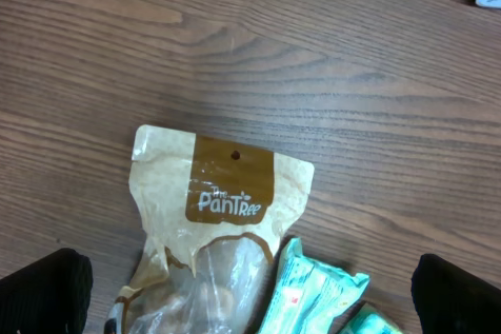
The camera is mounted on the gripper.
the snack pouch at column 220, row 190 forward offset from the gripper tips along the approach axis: 142 millimetres
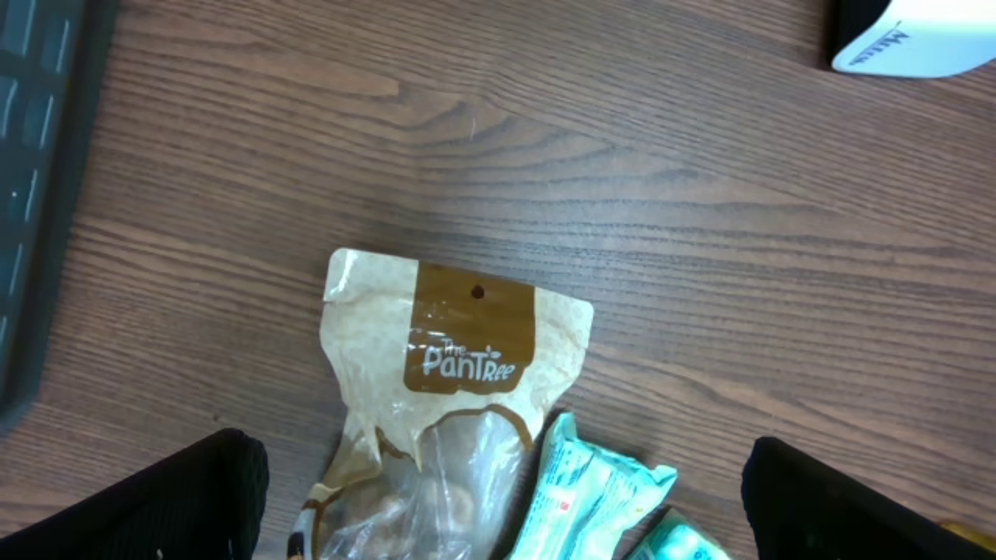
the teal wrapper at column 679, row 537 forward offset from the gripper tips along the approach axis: 126 millimetres
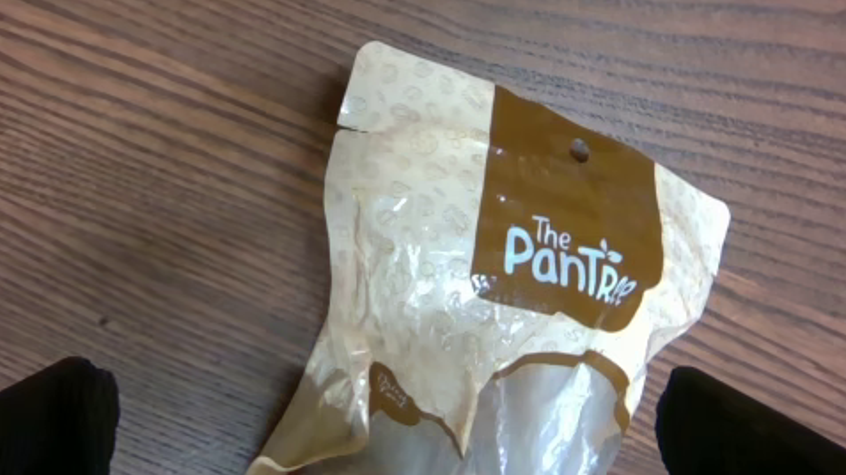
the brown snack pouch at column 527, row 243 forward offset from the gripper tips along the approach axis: 65 millimetres
